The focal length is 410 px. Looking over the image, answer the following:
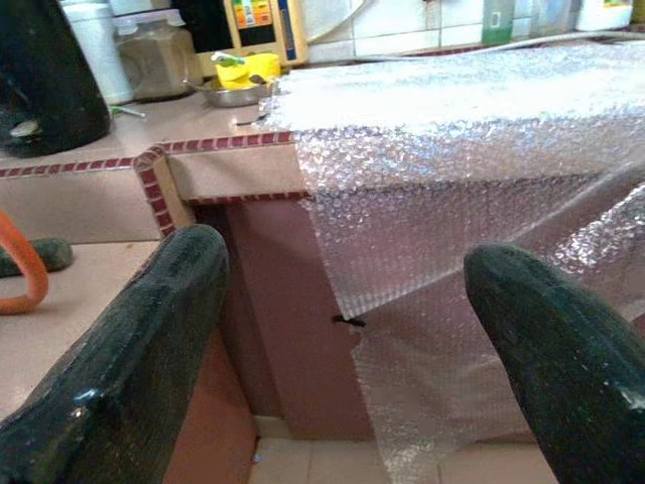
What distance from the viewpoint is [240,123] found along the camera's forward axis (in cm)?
56.2

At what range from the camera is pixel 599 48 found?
1.686ft

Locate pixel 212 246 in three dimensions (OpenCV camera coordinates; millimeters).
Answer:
(-26, 1, 94)

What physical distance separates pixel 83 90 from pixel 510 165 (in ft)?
1.882

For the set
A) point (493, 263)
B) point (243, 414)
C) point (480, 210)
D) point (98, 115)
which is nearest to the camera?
point (493, 263)

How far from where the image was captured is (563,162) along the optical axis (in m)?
0.437

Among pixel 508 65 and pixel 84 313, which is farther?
pixel 508 65

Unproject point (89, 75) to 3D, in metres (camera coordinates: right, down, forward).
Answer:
(-0.341, -0.240, 0.586)

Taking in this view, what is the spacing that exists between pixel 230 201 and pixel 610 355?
0.519m

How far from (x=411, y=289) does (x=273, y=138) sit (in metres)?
0.264

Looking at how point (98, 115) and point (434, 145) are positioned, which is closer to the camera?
point (434, 145)

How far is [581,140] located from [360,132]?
0.762ft

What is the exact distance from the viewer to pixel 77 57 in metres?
0.566

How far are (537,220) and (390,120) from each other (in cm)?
21.0

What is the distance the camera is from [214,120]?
1.987 ft

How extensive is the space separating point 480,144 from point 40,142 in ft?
1.852

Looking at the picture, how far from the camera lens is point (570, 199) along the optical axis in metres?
0.457

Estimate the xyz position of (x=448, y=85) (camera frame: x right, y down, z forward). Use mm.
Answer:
(148, -185, 481)

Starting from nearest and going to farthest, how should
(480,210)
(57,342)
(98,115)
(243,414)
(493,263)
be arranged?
(493,263) → (57,342) → (480,210) → (98,115) → (243,414)

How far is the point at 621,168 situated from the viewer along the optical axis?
0.433 m

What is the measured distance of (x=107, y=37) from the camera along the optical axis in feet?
2.473

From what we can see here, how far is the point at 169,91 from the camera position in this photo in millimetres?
770

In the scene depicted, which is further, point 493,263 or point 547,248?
point 547,248
